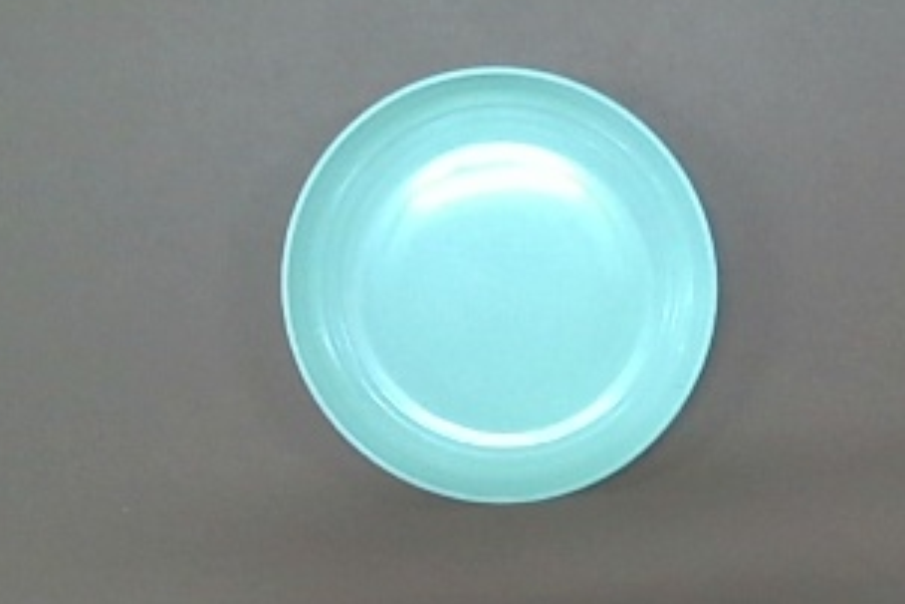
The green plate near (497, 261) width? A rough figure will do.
about 20 cm
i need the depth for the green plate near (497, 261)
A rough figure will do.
about 54 cm
